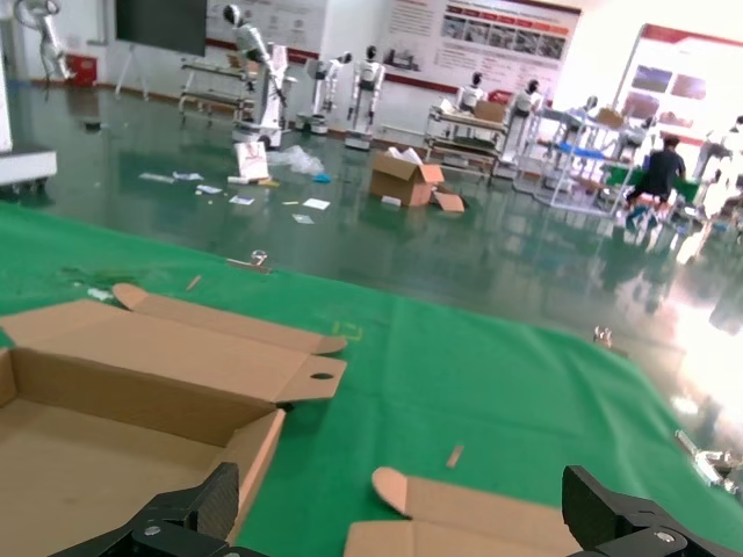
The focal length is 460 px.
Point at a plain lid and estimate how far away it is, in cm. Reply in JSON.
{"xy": [135, 298], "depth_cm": 57.9}
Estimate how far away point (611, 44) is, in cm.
522.3
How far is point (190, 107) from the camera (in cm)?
613.4
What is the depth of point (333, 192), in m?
4.32
